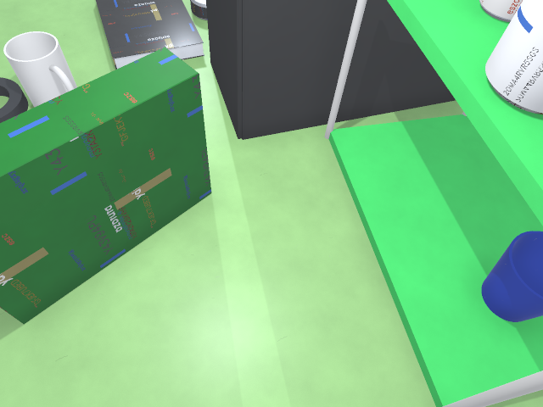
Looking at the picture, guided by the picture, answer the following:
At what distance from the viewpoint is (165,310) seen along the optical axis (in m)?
0.495

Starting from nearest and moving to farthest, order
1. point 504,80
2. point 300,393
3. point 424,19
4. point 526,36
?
point 526,36, point 504,80, point 424,19, point 300,393

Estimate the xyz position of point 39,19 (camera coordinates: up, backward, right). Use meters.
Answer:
(0.380, -0.823, -0.477)

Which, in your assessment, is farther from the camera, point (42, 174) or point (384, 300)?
point (384, 300)

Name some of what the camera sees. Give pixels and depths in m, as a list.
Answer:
- mug (41, 70): 0.604 m
- box (97, 176): 0.410 m
- cup (508, 284): 0.450 m

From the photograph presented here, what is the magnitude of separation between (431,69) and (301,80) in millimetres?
235

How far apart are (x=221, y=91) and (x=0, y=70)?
1.329 ft

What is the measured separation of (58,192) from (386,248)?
40.3 centimetres

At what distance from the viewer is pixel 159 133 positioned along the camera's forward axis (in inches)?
17.20

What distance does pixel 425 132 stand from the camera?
678mm

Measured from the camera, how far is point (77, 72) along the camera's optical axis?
0.736 meters

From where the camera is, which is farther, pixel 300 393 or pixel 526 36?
pixel 300 393

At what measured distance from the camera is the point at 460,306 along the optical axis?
504 millimetres

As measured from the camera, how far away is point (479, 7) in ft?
1.320

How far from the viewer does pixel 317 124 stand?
2.270 feet

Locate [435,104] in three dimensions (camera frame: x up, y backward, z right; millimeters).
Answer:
(185, -747, 307)

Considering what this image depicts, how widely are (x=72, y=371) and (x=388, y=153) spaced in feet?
1.738

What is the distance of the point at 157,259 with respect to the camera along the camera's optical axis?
53.3 centimetres
